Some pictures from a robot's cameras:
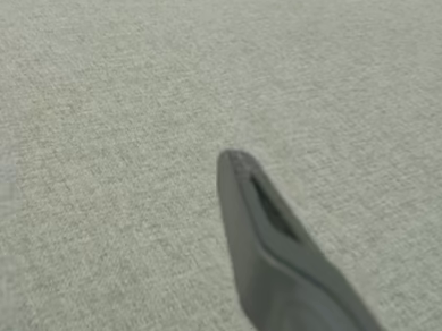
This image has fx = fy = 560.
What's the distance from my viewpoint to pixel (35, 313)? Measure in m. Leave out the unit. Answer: 0.138
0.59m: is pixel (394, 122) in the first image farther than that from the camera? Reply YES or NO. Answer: NO
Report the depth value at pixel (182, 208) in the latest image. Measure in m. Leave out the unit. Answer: 0.181
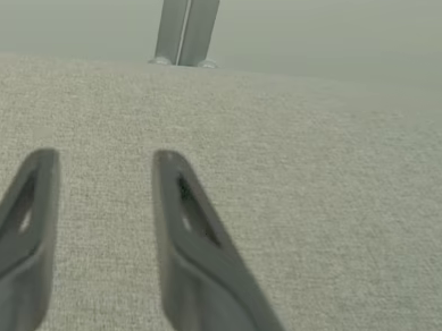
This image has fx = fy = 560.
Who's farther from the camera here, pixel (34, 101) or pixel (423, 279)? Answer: pixel (34, 101)
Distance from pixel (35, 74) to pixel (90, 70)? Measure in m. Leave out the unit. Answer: 0.044
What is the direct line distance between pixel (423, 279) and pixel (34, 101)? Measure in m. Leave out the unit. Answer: 0.243
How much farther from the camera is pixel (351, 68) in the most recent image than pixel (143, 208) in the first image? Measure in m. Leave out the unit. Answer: 0.666
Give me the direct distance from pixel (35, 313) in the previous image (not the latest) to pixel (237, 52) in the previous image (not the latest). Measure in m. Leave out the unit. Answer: 0.171
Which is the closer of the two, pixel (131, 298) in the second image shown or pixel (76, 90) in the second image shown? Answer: pixel (131, 298) in the second image shown
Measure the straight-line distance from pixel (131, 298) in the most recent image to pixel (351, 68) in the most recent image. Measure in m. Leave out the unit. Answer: 0.672
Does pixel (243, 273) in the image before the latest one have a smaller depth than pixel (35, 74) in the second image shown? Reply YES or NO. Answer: YES
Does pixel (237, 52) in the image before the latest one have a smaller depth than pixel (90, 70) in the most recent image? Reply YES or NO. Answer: YES
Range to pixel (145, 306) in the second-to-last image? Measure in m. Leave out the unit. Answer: 0.150
